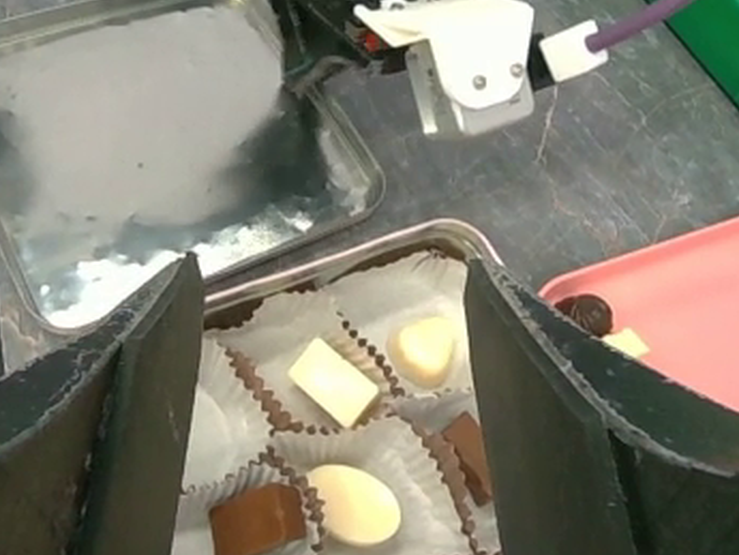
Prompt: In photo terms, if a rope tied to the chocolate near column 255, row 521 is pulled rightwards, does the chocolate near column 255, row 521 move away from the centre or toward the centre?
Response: Toward the centre.

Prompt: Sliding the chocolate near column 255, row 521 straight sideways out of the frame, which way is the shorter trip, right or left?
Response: Left.

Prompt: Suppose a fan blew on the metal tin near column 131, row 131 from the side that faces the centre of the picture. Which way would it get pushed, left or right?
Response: Left.

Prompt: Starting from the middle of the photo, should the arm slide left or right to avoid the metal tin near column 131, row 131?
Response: Right.

